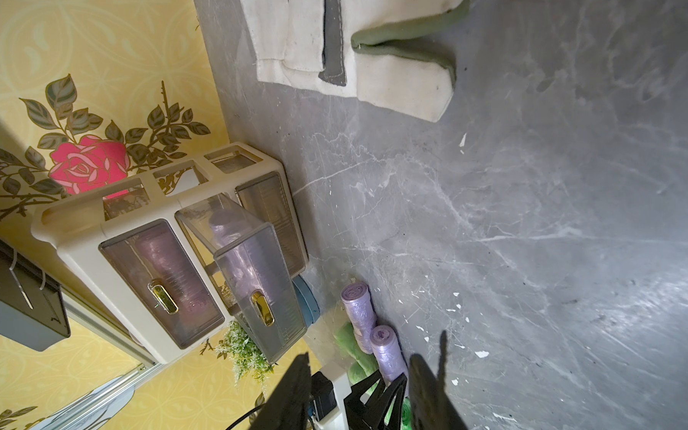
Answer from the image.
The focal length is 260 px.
Prompt: How far are the spot at <62, 408> and the spot at <562, 159> from each other?
[A] 65.4 cm
[B] 119.9 cm
[C] 219.6 cm
[D] 35.7 cm
Response: B

Prompt: farther from camera: the spot at <485, 129> than the spot at <562, 159>?
[A] No
[B] Yes
Response: B

Prompt: depth of the spot at <482, 363>
[A] 15.4 cm
[B] 36.6 cm
[C] 23.8 cm
[D] 10.0 cm
Response: C

Prompt: Is the spot at <70, 113> in excess of 30 cm from the lens?
[A] Yes
[B] No
Response: A

